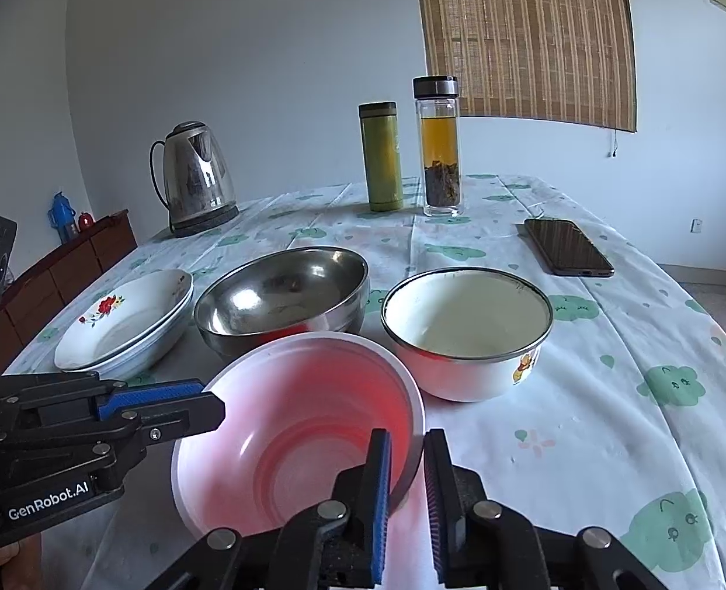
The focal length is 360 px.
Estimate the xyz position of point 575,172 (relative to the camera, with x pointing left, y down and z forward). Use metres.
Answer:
(-1.132, -0.726, 1.653)

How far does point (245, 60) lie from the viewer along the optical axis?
1.638 meters

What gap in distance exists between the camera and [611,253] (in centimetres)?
36.3

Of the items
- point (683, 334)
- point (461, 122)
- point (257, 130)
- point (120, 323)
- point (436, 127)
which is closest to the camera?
point (683, 334)

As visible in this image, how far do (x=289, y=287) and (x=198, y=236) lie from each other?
49.7 centimetres

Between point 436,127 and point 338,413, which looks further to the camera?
point 436,127

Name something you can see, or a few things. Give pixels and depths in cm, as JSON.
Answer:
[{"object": "floral-print tablecloth", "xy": [602, 423], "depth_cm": 16.8}]

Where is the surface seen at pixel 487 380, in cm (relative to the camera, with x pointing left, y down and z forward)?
(-6.7, 4.5, 17.9)

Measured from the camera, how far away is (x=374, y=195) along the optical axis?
593 mm

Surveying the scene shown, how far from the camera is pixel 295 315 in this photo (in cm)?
28.5

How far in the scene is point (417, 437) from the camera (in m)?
0.118

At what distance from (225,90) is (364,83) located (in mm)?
804

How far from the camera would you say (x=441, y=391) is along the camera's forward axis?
19.3 cm

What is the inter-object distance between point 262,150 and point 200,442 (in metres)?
2.039

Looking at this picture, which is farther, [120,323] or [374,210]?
[374,210]

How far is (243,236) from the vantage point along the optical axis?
0.593m

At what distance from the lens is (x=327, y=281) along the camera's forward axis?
0.282 metres

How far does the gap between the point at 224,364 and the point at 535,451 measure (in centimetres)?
23.8
